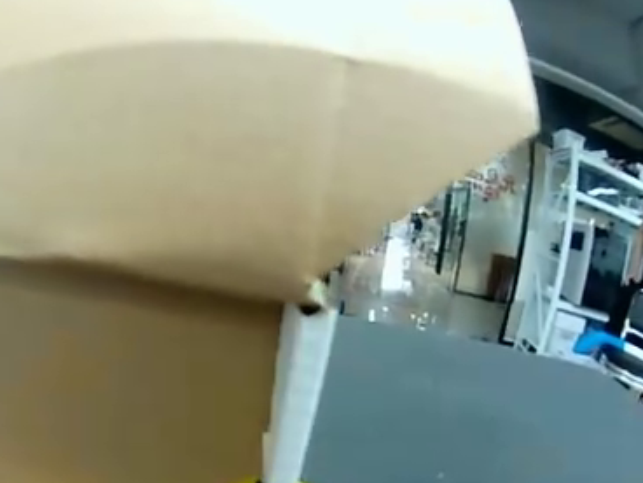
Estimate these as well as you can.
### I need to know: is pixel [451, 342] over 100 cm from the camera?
No.

